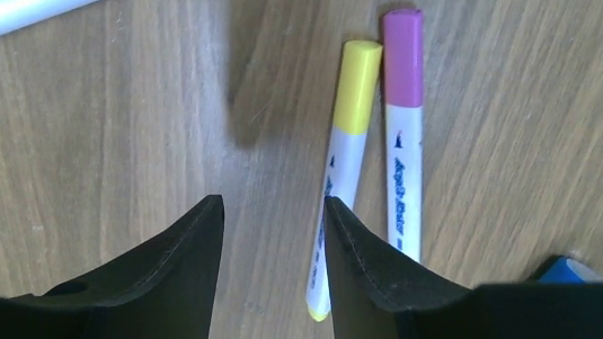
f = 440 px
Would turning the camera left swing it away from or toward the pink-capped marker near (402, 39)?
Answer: Away from.
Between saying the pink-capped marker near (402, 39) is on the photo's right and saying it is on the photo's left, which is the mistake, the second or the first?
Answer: The second.
